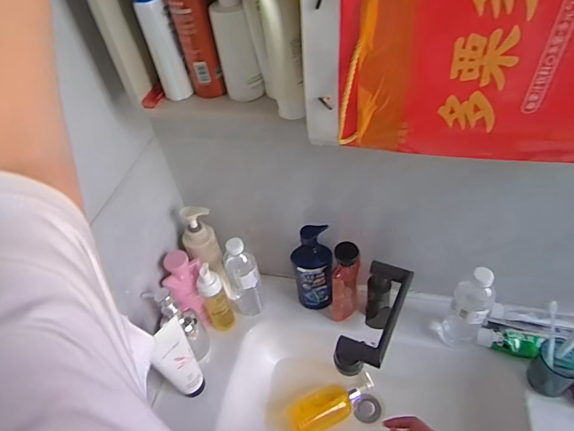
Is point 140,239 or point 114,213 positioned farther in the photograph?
point 140,239

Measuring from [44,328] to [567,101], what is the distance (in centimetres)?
50.4

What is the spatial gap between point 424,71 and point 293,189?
17.92 inches

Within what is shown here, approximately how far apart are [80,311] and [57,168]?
7.9 cm

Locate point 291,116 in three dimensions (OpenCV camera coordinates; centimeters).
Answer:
(0.6, -12.5, 51.1)

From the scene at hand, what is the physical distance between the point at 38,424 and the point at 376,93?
1.299ft

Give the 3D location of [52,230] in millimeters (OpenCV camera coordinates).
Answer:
(-114, 7, 195)

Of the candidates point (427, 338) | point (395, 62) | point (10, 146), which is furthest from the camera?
point (427, 338)

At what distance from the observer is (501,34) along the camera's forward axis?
0.36m

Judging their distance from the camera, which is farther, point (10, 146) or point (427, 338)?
point (427, 338)

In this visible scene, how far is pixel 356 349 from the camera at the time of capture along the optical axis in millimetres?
620

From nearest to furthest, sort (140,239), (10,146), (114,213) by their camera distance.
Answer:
(10,146)
(114,213)
(140,239)

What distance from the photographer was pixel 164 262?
29.49 inches

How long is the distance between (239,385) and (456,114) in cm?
66.3

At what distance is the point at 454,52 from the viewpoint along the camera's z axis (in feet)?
1.25

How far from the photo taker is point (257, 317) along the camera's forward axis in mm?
884

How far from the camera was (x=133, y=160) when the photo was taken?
25.65 inches

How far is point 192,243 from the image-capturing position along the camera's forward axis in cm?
80.0

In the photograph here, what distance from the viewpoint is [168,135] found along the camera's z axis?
70.7 cm

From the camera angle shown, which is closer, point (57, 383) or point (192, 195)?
point (57, 383)

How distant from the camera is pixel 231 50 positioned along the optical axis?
1.631 ft

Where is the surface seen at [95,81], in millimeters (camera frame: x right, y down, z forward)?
(-268, -188, 561)

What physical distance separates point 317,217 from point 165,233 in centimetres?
30.8
